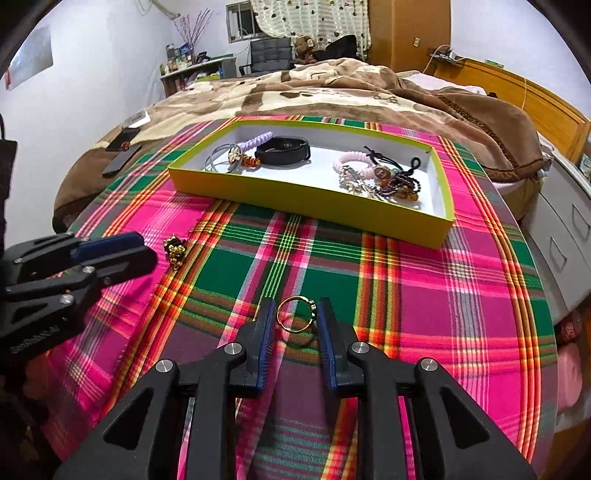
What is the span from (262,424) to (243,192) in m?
0.18

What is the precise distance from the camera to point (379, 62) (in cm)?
148.3

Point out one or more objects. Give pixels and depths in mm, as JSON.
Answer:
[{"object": "white floor", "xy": [313, 175], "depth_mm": 232}]

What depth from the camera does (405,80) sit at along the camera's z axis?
1002 millimetres

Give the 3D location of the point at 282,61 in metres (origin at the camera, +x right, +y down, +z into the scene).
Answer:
(-0.124, -1.922, 1.767)

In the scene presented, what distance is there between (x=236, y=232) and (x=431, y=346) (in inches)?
6.64

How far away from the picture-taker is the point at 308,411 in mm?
97

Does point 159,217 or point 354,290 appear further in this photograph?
point 159,217

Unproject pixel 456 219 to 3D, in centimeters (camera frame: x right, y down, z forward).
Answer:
(16.3, -2.9, 18.4)

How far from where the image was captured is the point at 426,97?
69.4 cm

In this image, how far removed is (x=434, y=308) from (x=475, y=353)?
47 millimetres

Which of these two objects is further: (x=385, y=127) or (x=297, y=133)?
(x=385, y=127)

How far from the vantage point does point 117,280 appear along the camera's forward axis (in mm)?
103

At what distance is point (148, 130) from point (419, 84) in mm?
1519

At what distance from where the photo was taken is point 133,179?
27.6 centimetres

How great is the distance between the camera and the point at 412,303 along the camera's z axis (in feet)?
0.44

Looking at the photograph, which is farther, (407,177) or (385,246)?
(407,177)

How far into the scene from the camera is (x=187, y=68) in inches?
62.82
